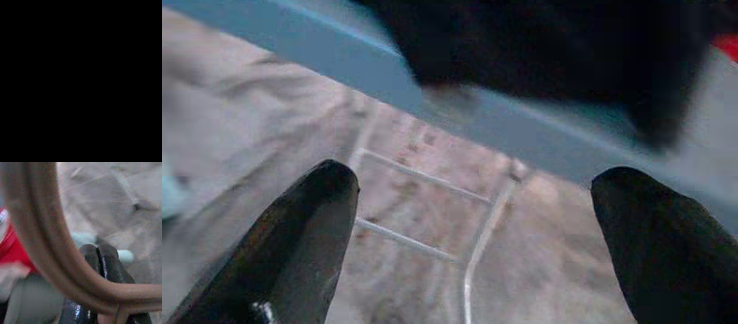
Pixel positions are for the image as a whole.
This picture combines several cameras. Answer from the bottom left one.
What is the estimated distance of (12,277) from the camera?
8.47 inches

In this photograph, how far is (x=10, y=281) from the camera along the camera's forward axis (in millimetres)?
215

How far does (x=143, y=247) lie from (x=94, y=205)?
410 mm

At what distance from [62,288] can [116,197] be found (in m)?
0.82

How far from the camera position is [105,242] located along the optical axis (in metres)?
0.80

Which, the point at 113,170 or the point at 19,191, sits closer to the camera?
the point at 19,191

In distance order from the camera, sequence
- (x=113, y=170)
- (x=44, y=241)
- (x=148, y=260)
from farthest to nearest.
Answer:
(x=113, y=170), (x=148, y=260), (x=44, y=241)

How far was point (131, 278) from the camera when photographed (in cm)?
6.9

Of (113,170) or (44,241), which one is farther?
(113,170)

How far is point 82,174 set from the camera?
99.5 centimetres

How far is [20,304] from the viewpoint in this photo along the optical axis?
0.801ft

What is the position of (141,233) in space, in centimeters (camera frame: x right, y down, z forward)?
(30.8, -5.1, 68.9)

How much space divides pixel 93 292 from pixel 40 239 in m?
0.04

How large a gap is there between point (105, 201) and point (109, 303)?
0.85 metres

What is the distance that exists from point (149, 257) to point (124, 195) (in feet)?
1.25

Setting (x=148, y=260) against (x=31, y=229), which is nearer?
(x=31, y=229)

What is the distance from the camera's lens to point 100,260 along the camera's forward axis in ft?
0.25

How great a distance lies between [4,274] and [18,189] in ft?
0.56

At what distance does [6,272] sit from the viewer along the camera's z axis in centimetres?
21.5

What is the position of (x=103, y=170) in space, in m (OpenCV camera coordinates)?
(0.145, -0.476, 0.885)

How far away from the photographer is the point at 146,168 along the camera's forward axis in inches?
28.84

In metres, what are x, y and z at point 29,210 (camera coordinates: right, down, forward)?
(-0.031, -0.020, 0.085)

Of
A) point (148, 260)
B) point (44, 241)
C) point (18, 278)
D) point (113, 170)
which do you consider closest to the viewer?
point (44, 241)
